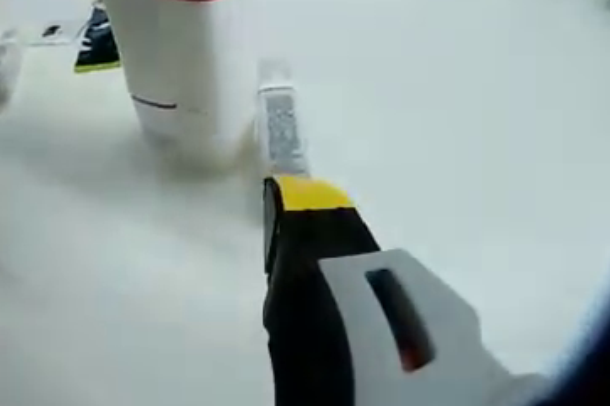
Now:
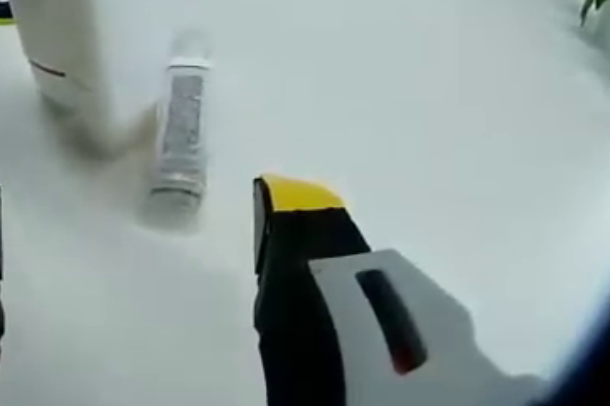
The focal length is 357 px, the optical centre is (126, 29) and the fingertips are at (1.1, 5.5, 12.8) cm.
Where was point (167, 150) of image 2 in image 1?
[274, 158]
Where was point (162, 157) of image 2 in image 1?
[270, 165]
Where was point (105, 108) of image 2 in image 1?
[216, 132]
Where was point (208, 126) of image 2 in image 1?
[300, 139]
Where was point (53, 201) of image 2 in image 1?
[166, 221]
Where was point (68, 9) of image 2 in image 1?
[184, 45]
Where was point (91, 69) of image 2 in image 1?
[206, 98]
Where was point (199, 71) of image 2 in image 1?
[287, 91]
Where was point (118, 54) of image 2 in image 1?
[228, 80]
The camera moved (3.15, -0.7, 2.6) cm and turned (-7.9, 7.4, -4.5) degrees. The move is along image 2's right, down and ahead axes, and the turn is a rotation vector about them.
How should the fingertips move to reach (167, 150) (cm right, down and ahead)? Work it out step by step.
Same point in image 1: (274, 158)
Lens distortion: too large to triangulate
Depth ≈ 16.2 cm
Right of the camera ≈ 2.0 cm
Down from the camera ≈ 5.8 cm
From the fingertips = (right, down, depth) − fingertips = (2.0, 5.8, 16.2) − (1.1, 5.5, 12.8) = (0.9, 0.3, 3.4) cm
Between the fingers? no
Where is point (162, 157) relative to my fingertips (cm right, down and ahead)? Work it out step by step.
Same point in image 1: (270, 165)
Lens distortion: too large to triangulate
Depth ≈ 15.9 cm
Right of the camera ≈ 1.7 cm
Down from the camera ≈ 6.0 cm
From the fingertips = (right, down, depth) − fingertips = (1.7, 6.0, 15.9) − (1.1, 5.5, 12.8) = (0.6, 0.5, 3.1) cm
Between the fingers? no
